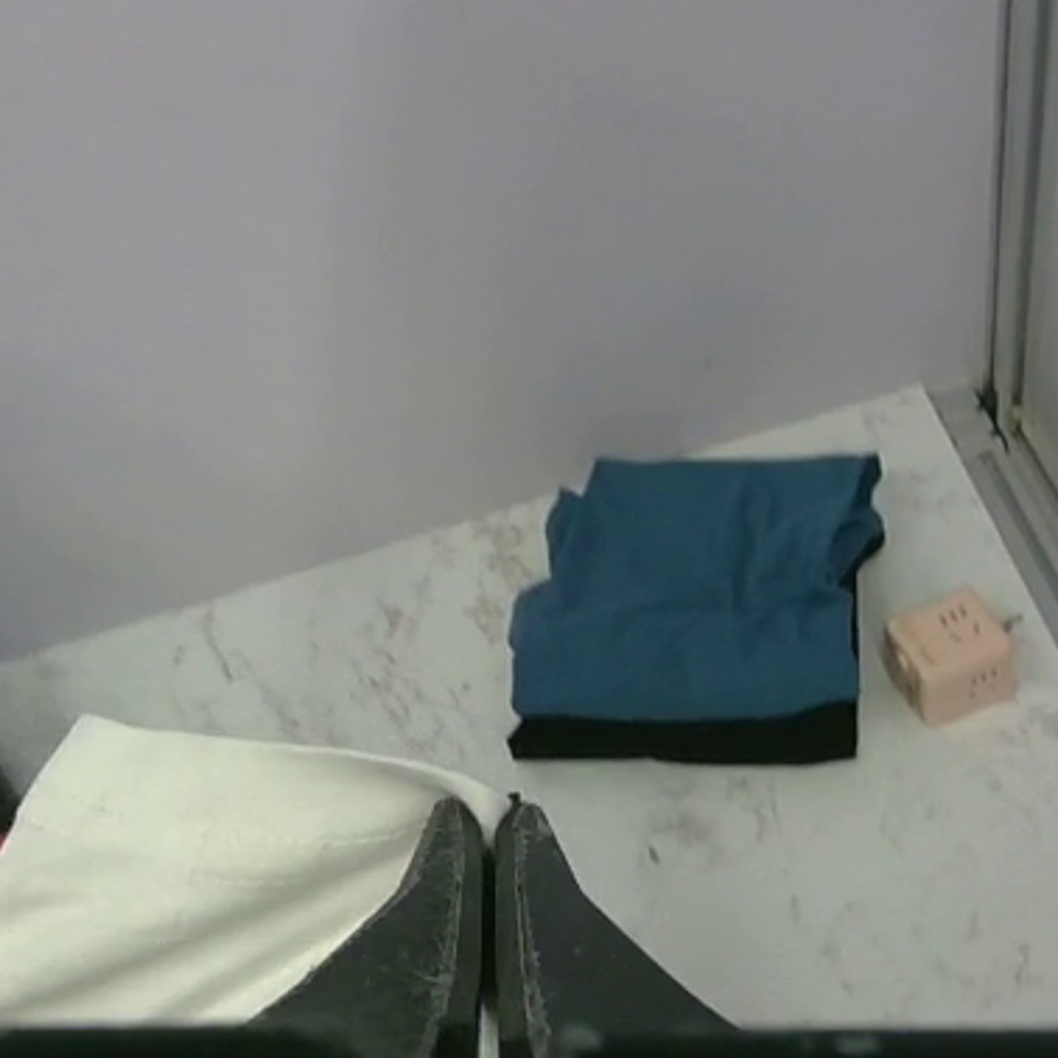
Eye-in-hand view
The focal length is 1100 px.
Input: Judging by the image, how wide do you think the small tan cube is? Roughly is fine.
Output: Around 70 mm.
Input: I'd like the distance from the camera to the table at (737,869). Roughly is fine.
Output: Around 673 mm.
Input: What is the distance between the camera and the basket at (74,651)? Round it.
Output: Can't see any basket.
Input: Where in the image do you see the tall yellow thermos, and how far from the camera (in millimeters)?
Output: Not in this picture.
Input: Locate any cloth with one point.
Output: (180,871)
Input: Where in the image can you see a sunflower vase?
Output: Sunflower vase not found.
